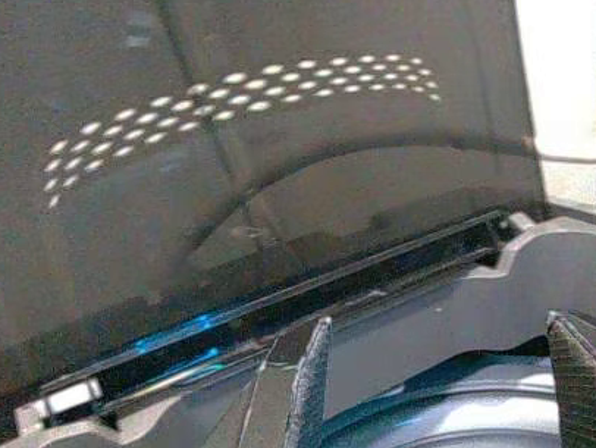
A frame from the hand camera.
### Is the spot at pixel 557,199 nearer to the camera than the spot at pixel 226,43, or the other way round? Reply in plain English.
In the comparison between the spot at pixel 226,43 and the spot at pixel 557,199, the closer to the camera is the spot at pixel 226,43.

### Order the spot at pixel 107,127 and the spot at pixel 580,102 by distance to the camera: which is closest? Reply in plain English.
Looking at the spot at pixel 107,127 and the spot at pixel 580,102, the camera sits closer to the spot at pixel 107,127.

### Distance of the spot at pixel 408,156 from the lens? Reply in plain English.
The spot at pixel 408,156 sits 46.2 centimeters from the camera.

